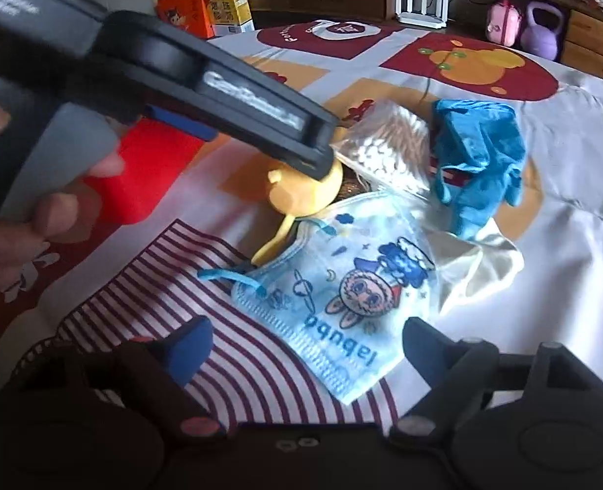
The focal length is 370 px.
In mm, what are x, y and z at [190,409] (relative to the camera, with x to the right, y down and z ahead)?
(-21, 31, 62)

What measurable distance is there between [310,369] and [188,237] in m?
0.122

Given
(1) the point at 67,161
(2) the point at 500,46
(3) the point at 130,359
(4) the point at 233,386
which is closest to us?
(3) the point at 130,359

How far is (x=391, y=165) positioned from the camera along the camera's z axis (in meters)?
0.220

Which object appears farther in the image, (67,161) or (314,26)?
(314,26)

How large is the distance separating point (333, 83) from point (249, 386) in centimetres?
31.8

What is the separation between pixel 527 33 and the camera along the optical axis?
114.6 centimetres

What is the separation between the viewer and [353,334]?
6.58 inches

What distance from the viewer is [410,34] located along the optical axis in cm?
47.0

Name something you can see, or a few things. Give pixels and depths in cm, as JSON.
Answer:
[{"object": "toy", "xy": [303, 193], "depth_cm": 20.1}, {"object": "cream cloth", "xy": [480, 264], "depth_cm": 18.2}, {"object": "light blue printed face mask", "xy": [347, 299], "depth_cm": 17.5}]

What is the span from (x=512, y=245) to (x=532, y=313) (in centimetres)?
4.3

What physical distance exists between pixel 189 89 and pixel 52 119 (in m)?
0.052

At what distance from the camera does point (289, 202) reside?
20.4cm

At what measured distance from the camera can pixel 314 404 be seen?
156 millimetres

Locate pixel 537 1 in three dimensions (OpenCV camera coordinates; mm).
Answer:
(991, -1023, 1045)

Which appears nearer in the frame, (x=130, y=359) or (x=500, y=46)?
(x=130, y=359)

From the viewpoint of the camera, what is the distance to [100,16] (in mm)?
79

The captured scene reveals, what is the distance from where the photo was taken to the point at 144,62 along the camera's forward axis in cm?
8.5
